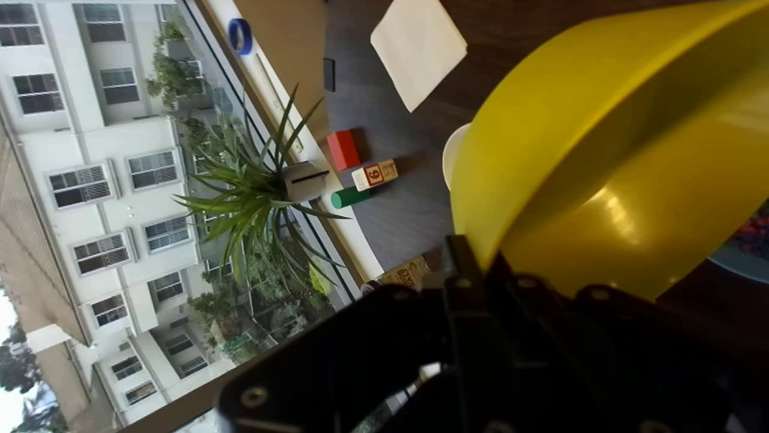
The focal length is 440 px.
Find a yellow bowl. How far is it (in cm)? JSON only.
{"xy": [610, 181], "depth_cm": 23.2}
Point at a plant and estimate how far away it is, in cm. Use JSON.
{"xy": [249, 206], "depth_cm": 100.7}
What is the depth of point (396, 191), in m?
0.676
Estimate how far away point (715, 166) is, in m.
0.201
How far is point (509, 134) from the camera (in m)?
0.139
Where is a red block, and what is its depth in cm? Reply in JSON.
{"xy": [340, 139], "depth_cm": 70.1}
